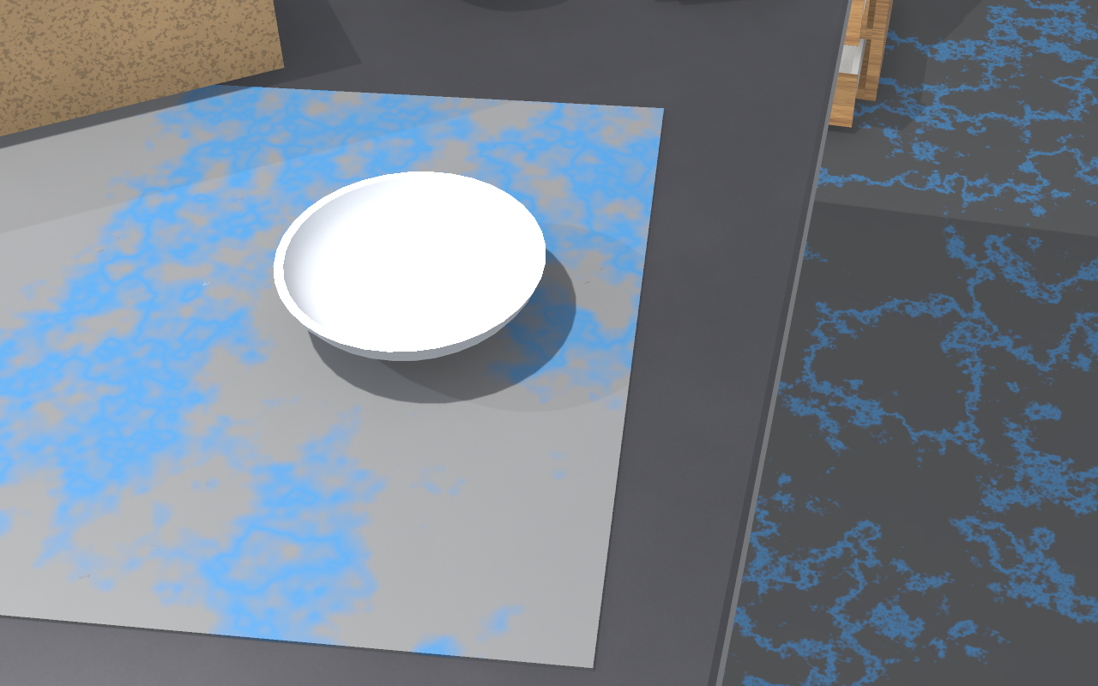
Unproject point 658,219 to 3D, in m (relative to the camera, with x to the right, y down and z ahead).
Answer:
(0.037, -0.042, 0.560)

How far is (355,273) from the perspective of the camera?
0.536m

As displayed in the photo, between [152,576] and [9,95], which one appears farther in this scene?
[9,95]

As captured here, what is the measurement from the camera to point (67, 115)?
1.992 ft

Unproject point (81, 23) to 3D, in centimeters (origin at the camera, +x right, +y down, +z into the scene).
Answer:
(-16.6, -11.4, 58.5)

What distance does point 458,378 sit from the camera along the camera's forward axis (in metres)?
0.507

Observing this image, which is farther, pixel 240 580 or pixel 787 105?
pixel 787 105

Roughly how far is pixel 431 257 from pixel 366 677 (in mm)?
161

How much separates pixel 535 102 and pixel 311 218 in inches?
4.52

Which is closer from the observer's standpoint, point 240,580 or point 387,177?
point 240,580

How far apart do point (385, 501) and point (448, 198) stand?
0.120m

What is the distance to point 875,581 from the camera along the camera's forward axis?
5.229ft

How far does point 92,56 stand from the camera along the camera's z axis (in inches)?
23.43

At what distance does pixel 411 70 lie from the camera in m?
0.627

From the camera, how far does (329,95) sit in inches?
24.21

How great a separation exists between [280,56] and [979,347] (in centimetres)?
133.3

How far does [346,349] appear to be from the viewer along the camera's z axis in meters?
0.493
